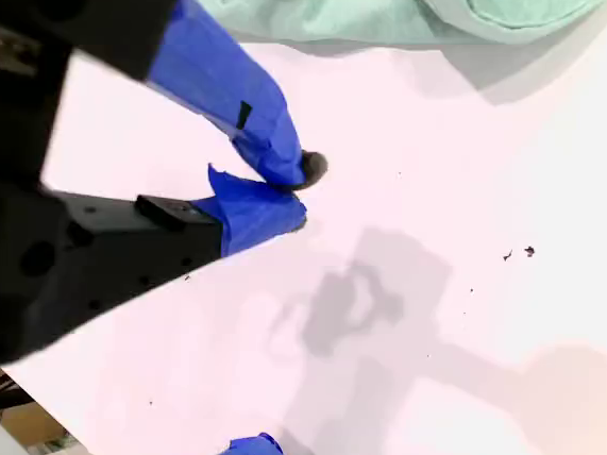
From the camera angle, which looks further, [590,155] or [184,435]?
[184,435]

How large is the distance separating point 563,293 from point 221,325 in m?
0.174

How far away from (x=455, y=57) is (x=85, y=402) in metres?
0.327

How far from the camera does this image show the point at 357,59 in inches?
7.49

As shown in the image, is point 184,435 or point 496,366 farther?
point 184,435

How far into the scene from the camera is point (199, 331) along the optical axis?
25.1 cm

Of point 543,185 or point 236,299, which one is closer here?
point 543,185

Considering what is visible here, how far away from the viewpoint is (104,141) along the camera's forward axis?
0.951ft

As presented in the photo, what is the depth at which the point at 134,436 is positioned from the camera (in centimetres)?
27.8

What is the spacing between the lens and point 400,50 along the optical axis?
0.180 m

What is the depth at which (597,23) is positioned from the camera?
143 millimetres

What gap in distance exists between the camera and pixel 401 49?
0.183 meters

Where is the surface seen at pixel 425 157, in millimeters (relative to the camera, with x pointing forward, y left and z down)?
(178, -52, -30)

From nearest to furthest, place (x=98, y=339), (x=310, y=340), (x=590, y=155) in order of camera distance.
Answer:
(x=590, y=155), (x=310, y=340), (x=98, y=339)

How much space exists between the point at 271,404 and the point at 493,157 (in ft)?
0.540

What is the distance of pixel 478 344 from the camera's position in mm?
168

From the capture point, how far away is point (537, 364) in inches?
6.08

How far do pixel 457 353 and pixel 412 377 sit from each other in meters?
0.024

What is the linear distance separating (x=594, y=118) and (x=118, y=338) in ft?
0.968

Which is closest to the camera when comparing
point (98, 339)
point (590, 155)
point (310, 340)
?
point (590, 155)

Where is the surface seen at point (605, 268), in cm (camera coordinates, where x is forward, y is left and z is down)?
(14.4, -10.8, 1.5)

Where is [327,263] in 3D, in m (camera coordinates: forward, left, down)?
(0.206, -0.012, 0.018)
